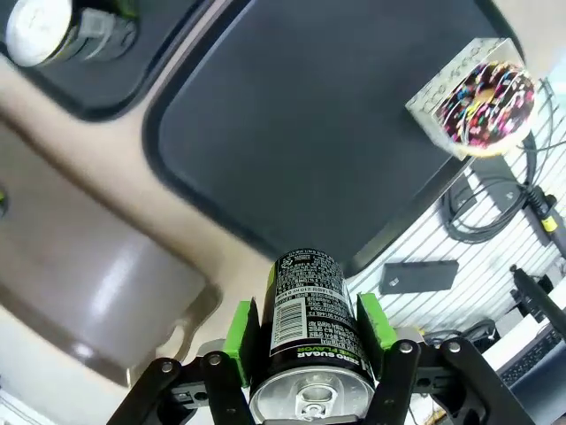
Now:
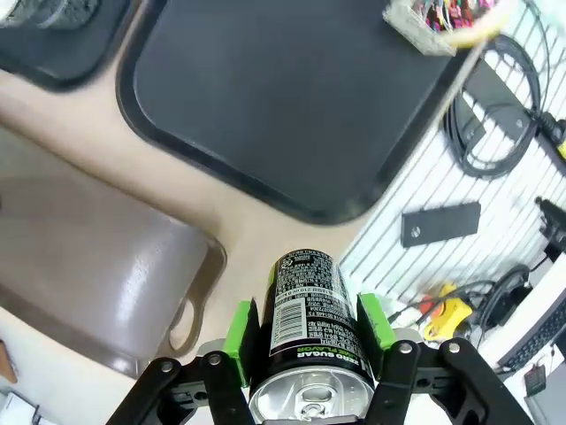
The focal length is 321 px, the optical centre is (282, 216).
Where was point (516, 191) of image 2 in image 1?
[494, 255]
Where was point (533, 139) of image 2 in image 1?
[520, 211]
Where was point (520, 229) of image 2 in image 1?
[492, 288]
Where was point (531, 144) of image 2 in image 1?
[517, 215]
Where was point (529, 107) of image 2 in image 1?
[521, 181]
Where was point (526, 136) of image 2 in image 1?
[514, 207]
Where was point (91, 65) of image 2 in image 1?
[119, 100]
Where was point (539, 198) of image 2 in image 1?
[513, 266]
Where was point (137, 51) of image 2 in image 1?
[167, 98]
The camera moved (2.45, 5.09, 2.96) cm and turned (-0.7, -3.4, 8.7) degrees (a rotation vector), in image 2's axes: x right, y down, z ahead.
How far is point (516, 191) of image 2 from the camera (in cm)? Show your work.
Same point in image 1: (494, 255)
Lens distortion: too large to triangulate
Estimated depth ≈ 49.3 cm
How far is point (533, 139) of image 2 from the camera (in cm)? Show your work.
Same point in image 1: (520, 211)
Lens distortion: too large to triangulate
Estimated depth ≈ 44.7 cm
